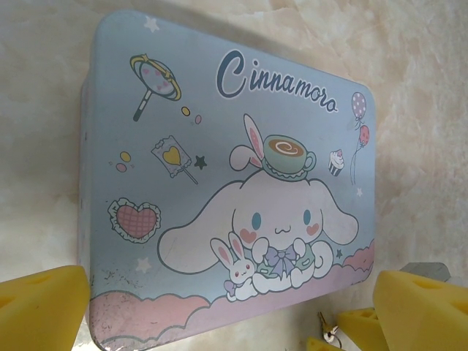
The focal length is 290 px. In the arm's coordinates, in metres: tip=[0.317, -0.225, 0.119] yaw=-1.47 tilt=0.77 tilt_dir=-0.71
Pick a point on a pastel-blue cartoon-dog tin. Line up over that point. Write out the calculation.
Pastel-blue cartoon-dog tin: at (228, 153)
Going straight down, the gripper lands at: (188, 263)
Error right in the image ≈ 0.018 m
Error up in the image ≈ 0.046 m
Image right, in the arm's axes = (cos(yaw), sin(yaw)) = (cos(-1.47), sin(-1.47)) = (0.101, -0.995)
Image up, in the arm's axes = (-sin(yaw), cos(yaw)) = (0.995, 0.101)
Move = error right * image right + error up * image up = 0.018 * (0.101, -0.995) + 0.046 * (0.995, 0.101) = (0.048, -0.013) m
Goal = tip + move = (0.317, -0.225) + (0.048, -0.013) = (0.365, -0.238) m
Distance to move = sqrt(0.048^2 + (-0.013)^2) = 0.050 m
Already lined up (within 0.02 m)? 0.050 >= 0.02, so no
